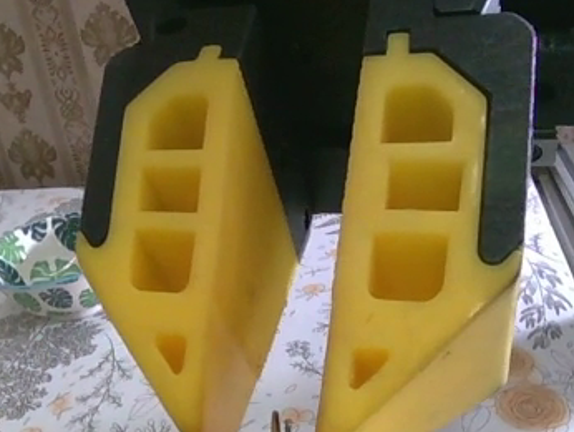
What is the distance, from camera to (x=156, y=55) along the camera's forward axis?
118 mm

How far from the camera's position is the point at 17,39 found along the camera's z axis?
0.746 meters

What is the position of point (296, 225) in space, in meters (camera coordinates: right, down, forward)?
(0.002, 0.002, 0.151)

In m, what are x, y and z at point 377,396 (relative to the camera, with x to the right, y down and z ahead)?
(0.012, 0.024, 0.086)

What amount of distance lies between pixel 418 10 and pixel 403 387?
0.200 feet

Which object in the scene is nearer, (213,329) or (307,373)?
(213,329)

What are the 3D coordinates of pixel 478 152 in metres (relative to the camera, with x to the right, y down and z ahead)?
(0.028, -0.009, 0.095)

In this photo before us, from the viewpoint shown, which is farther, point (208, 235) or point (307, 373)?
point (307, 373)

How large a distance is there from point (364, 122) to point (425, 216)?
18 millimetres

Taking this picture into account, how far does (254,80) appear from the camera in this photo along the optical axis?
0.397 ft

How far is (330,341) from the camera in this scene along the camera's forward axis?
0.091 m

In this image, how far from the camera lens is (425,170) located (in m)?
0.097

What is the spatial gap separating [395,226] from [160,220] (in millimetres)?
38

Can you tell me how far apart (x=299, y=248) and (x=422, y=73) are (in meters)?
0.063

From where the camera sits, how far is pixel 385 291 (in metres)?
0.099

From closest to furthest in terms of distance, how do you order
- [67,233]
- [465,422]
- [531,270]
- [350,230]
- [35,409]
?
[350,230]
[465,422]
[35,409]
[531,270]
[67,233]

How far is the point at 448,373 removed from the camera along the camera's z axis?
9.0 cm

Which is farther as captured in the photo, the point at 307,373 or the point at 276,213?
the point at 307,373

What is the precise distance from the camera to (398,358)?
8.7 centimetres

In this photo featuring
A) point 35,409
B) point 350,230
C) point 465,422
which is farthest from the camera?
point 35,409

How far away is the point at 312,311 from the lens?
47.9cm

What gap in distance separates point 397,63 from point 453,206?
0.025m
